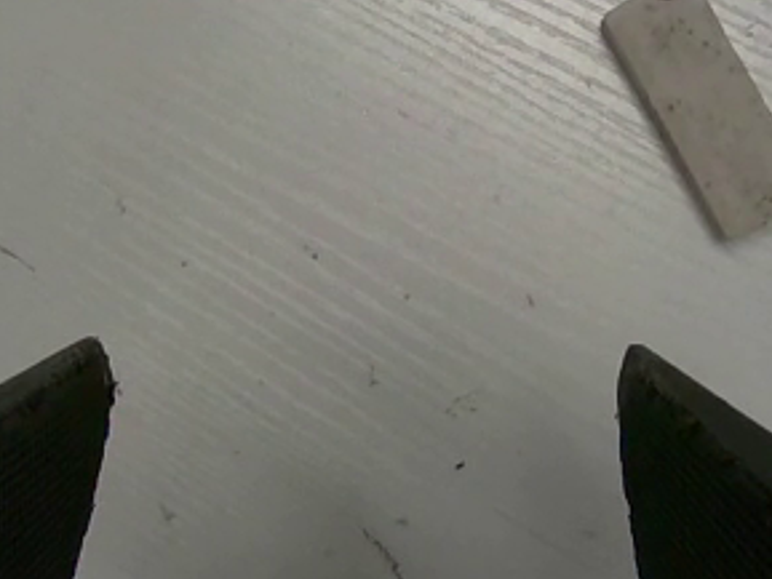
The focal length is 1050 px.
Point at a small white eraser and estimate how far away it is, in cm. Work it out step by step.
Position in the image: (666, 38)
Endpoints: (664, 130), (752, 79)
Size in the image = √((752 - 664)² + (130 - 79)²) = 102 px
Physical size ≈ 2.0 cm
Distance from the camera = focal length × physical size / size in the image = 1050 × 2.0 / 102 = 20.6 cm
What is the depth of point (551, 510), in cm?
23.2
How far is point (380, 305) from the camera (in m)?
0.24
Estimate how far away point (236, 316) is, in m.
0.24
